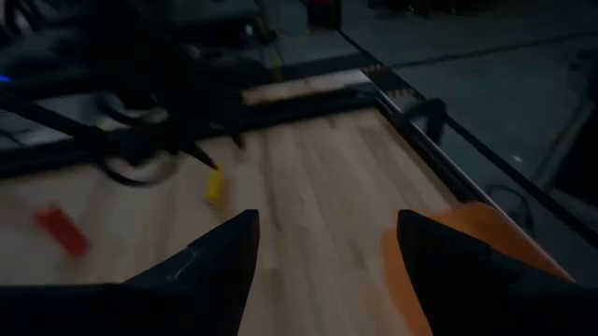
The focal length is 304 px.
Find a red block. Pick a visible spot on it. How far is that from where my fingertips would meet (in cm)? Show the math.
Where the fingertips would meet: pixel (330, 221), depth ≈ 10.9 cm
Red block: pixel (61, 228), depth ≈ 36.0 cm
Ahead = object depth − fingertip depth = 36.0 − 10.9 = 25.1 cm
Right of the fingertips ≈ -29.8 cm
Down from the fingertips ≈ 5.3 cm
Straight-line distance = √(ahead² + right² + down²) = √(25.1² + (-29.8)² + 5.3²) = 39.3 cm
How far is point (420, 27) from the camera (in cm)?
352.5
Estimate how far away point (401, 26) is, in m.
3.640
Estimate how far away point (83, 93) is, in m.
0.769
